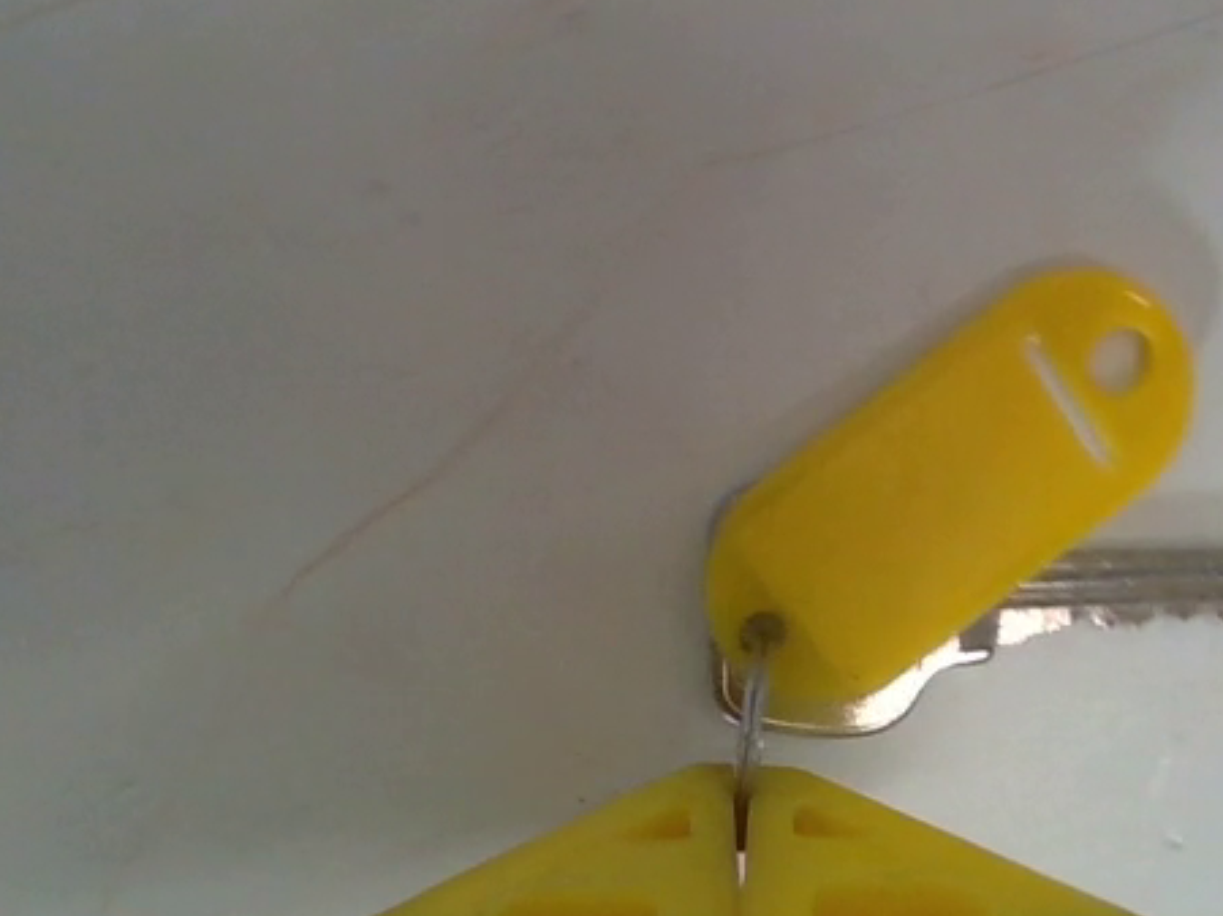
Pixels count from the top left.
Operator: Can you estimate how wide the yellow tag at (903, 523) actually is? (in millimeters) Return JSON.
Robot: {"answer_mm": 21}
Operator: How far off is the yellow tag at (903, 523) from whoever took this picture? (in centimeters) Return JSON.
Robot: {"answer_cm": 9}
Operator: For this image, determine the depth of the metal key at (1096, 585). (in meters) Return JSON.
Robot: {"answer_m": 0.10}
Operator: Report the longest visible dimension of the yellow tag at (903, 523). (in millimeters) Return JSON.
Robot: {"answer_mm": 49}
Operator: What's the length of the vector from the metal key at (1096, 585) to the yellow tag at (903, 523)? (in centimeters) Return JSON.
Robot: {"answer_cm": 2}
